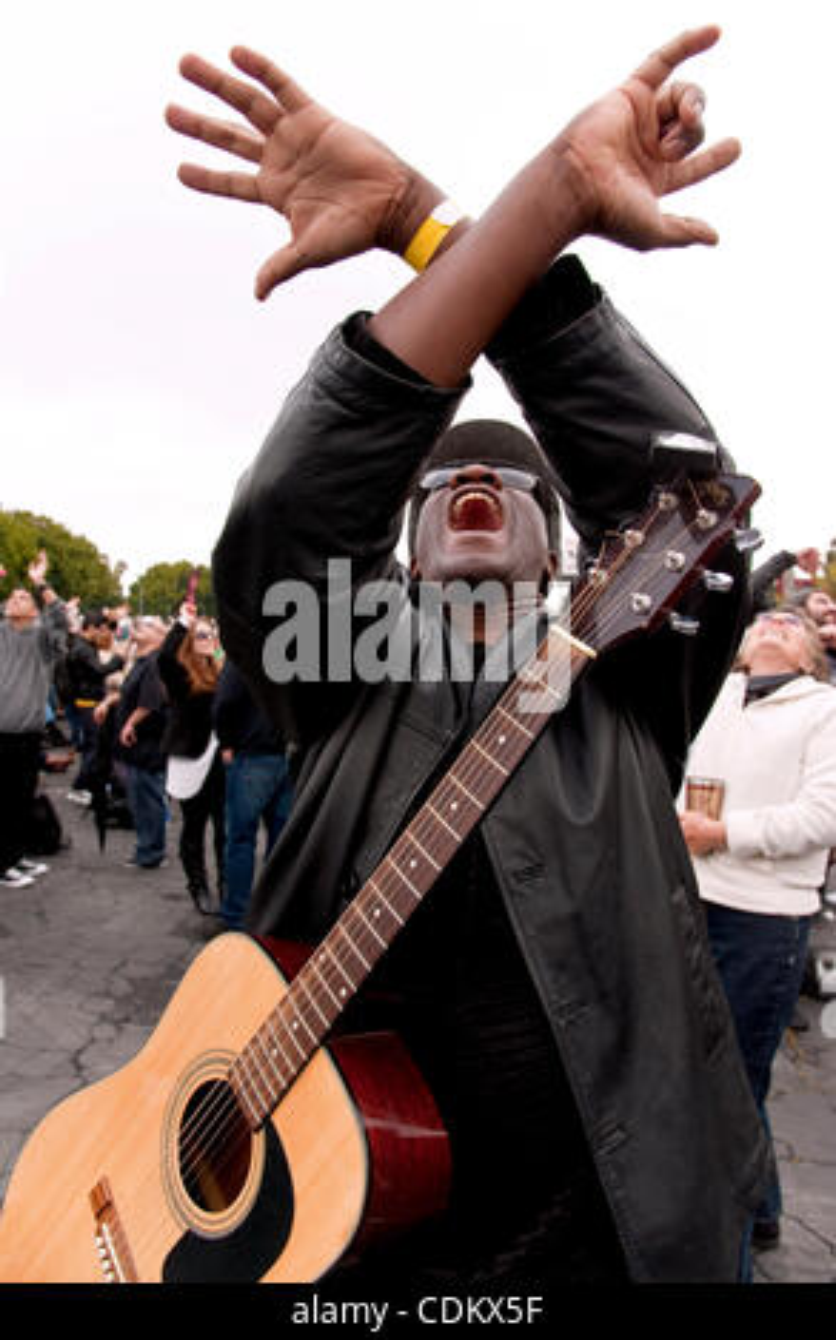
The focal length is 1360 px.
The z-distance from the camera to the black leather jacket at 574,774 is 134 centimetres.
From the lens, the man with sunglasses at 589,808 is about 131 centimetres away.
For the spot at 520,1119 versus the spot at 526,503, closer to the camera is the spot at 520,1119.
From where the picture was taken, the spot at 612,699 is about 137 centimetres away.
